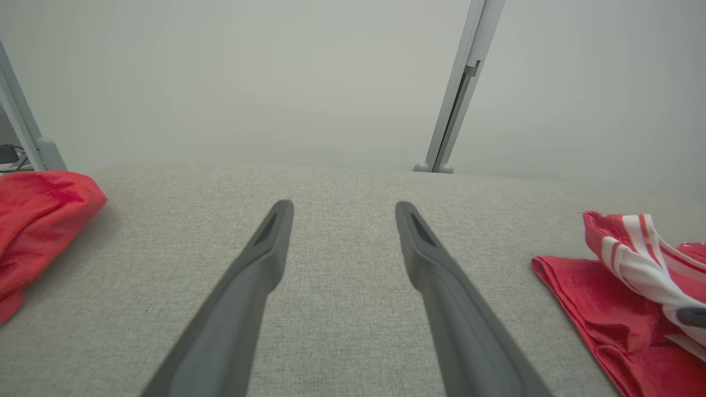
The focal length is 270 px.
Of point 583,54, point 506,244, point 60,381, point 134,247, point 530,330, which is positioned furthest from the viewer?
point 583,54

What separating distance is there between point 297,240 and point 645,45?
0.87m

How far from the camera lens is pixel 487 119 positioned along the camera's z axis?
66.4 centimetres

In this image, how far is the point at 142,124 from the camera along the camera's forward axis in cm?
62.8

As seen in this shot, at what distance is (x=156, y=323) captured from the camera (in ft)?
0.57

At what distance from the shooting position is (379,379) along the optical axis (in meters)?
0.16

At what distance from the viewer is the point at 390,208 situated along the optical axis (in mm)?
314

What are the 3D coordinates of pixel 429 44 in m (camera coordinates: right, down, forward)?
(0.167, -0.312, 0.566)

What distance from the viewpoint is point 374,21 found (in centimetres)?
53.8

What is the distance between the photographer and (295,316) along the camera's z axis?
18.9 cm

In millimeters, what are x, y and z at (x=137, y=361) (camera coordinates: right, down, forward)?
(-128, 103, 155)

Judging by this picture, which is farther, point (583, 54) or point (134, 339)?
point (583, 54)

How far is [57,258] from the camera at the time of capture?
20.9cm

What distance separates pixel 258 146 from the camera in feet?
2.22

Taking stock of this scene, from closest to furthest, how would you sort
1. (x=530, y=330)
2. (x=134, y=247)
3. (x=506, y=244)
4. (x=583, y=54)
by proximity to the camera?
(x=530, y=330)
(x=134, y=247)
(x=506, y=244)
(x=583, y=54)

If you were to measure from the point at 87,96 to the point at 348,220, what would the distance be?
28.06 inches

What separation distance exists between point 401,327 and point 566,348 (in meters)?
0.12

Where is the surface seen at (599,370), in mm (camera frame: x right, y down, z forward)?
(172, 125, 175)

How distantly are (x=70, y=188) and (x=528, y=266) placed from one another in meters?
0.40

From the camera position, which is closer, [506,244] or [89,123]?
[506,244]

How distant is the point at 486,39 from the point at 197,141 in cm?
70.4

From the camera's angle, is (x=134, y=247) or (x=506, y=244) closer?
(x=134, y=247)

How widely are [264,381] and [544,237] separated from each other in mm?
303
